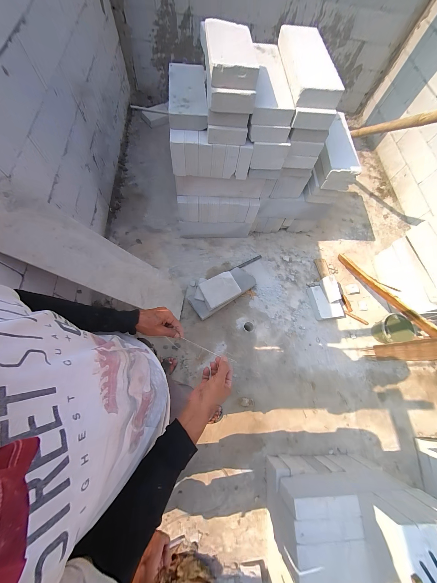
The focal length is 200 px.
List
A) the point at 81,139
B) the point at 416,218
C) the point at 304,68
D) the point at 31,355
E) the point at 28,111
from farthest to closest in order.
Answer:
the point at 416,218 > the point at 81,139 > the point at 304,68 > the point at 28,111 > the point at 31,355

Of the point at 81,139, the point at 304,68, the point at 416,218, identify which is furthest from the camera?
the point at 416,218

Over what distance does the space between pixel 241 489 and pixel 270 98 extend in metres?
2.004

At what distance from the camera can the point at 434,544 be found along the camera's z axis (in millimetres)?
674

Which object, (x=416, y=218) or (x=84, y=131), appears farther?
(x=416, y=218)

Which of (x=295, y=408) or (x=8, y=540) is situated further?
(x=295, y=408)

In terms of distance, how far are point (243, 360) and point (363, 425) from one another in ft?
2.817

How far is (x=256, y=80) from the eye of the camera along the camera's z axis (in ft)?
2.705

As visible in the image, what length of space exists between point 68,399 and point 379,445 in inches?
71.54

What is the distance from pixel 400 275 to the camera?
1.534 m

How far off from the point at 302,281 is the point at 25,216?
1709 millimetres

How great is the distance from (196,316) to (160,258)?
54.3 centimetres

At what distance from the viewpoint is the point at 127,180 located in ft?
5.825

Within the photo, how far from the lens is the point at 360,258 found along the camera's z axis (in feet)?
5.818

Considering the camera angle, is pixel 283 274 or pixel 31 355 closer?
pixel 31 355

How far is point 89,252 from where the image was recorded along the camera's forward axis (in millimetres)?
993

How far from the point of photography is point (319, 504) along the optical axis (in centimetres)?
86.0

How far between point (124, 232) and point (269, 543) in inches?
83.97

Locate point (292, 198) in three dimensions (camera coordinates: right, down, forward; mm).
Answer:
(527, -657, 1427)

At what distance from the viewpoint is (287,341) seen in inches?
58.73

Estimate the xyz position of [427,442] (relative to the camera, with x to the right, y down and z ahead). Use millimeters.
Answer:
(1294, 935, 1251)

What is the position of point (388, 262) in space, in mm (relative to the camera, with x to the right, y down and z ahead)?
(1376, -231, 1630)

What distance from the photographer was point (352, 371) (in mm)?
1434
